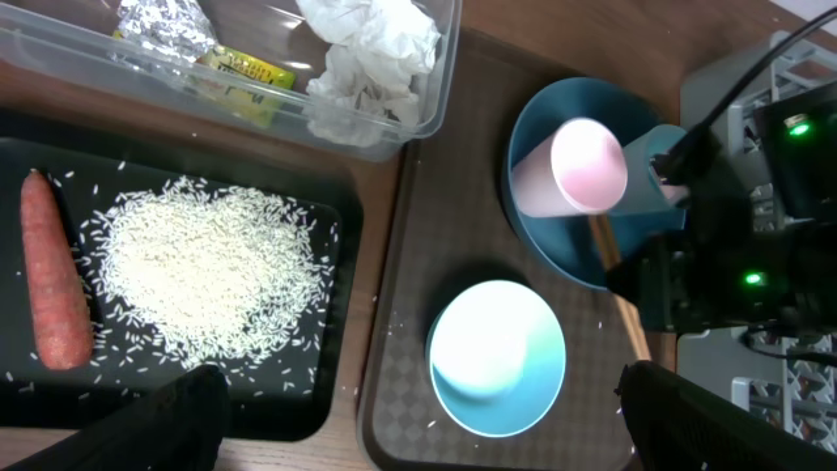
If the cup switched sides relative to the gripper, would it end up on the camera's left? yes
Within the frame, could more equal-width items be lined up side by side to the right of the cup than to its left? no
If the black tray at (47, 145) were pushed to the left in the image, would it end up nearer the photo's centre? no
